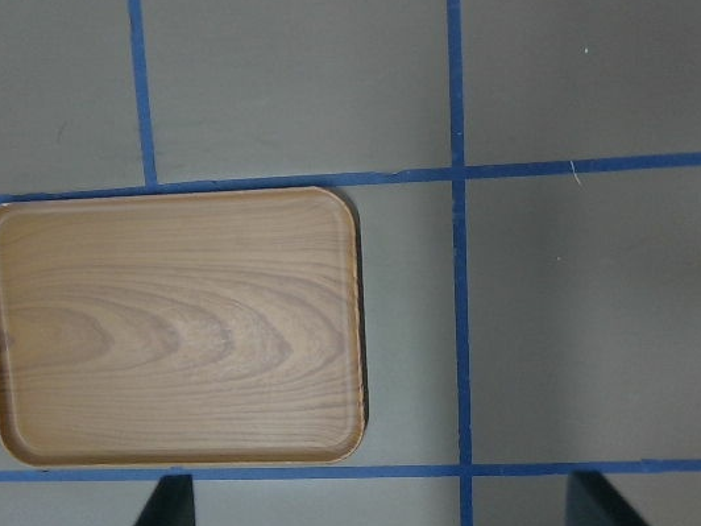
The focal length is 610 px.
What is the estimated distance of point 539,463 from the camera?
49.9cm

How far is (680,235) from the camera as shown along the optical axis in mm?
471

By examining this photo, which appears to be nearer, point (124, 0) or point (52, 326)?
point (124, 0)

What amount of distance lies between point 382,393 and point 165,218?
22.6 cm

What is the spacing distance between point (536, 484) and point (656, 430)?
10.4cm

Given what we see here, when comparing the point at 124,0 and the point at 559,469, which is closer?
the point at 124,0

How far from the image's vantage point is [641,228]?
472 mm

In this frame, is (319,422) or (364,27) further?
(319,422)

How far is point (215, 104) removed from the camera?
0.47 m

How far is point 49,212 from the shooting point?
0.49 m

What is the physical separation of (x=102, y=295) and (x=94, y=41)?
0.20 meters

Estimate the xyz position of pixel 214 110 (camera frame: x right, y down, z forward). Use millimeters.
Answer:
(-107, -120, 475)

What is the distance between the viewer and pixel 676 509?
0.50 m

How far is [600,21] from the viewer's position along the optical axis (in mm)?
454

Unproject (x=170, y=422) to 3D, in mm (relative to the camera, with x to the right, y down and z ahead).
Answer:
(-151, 134, 508)

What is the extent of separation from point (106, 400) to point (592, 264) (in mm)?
411

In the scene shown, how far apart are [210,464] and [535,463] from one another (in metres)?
0.27

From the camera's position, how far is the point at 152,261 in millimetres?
491

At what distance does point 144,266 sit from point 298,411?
173 millimetres

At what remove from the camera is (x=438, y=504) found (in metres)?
0.51

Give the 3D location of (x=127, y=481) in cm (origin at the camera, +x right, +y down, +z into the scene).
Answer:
(-19.2, 18.8, 51.8)
